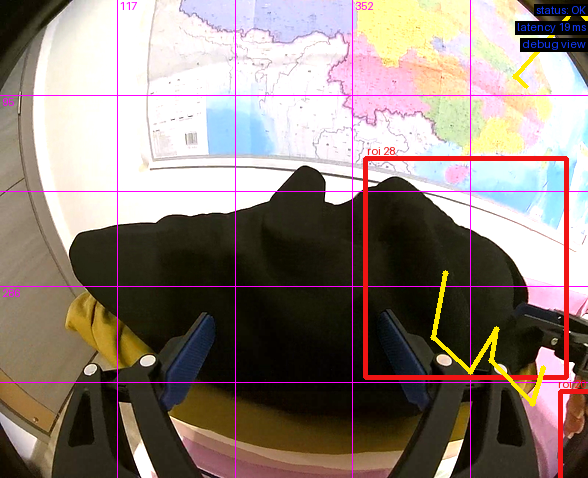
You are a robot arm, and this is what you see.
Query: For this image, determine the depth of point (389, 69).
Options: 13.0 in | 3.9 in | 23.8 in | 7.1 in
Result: 7.1 in
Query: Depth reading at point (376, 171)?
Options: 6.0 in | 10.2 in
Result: 10.2 in
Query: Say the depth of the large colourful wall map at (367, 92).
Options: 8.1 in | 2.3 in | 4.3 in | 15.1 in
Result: 8.1 in
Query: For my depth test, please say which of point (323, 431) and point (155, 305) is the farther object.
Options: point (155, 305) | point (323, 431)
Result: point (155, 305)
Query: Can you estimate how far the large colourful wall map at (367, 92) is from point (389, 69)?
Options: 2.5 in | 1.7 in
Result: 1.7 in
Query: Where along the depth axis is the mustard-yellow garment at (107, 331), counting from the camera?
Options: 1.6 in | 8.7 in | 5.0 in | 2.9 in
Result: 5.0 in
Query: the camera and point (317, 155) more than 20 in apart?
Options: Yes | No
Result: No
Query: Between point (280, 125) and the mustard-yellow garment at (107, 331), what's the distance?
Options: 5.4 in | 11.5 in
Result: 11.5 in
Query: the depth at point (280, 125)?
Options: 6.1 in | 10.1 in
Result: 10.1 in
